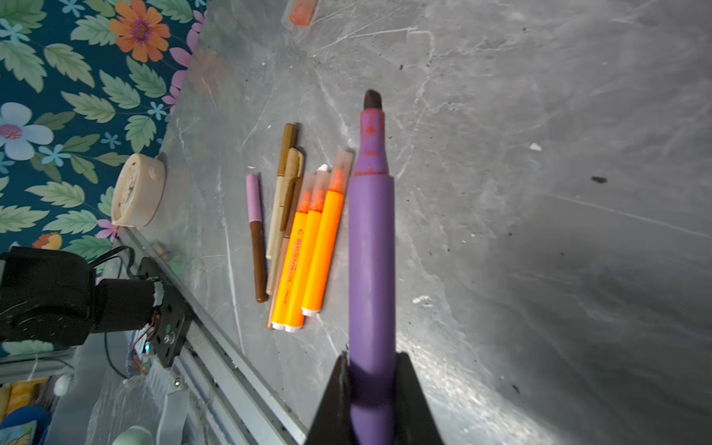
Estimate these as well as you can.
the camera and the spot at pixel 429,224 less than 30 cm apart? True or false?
True.
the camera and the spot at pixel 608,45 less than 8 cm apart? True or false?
False.
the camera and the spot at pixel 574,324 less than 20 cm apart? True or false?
True.
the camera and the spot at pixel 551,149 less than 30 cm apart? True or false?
True.
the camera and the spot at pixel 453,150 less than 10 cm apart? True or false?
False.
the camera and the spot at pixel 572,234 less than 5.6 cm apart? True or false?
False.
